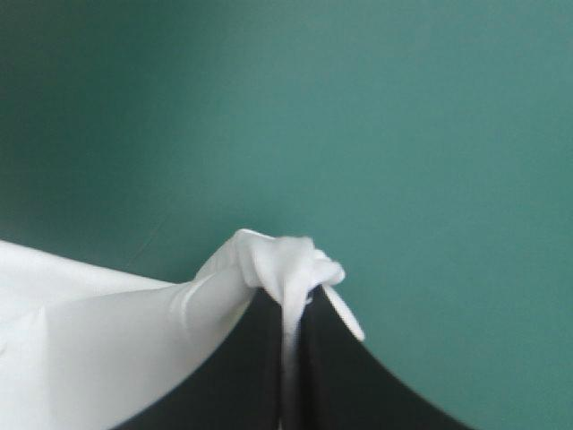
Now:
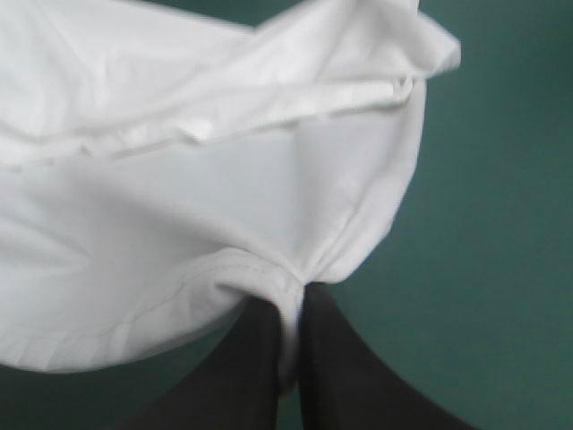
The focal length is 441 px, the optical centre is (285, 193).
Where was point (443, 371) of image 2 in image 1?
out of view
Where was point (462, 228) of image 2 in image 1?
out of view
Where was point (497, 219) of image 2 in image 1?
out of view
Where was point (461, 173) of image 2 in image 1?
out of view
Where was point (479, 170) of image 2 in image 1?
out of view
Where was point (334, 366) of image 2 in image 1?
on the gripper
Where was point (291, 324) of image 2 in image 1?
moved
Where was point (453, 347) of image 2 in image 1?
out of view
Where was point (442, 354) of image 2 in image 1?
out of view
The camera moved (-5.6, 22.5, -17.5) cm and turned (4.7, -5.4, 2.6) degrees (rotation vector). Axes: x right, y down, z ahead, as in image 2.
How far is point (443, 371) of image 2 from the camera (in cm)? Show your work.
Same point in image 1: out of view, so can't triangulate
Estimated depth ≈ 33.5 cm
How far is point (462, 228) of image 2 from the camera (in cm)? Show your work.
Same point in image 1: out of view, so can't triangulate
Estimated depth ≈ 35.0 cm
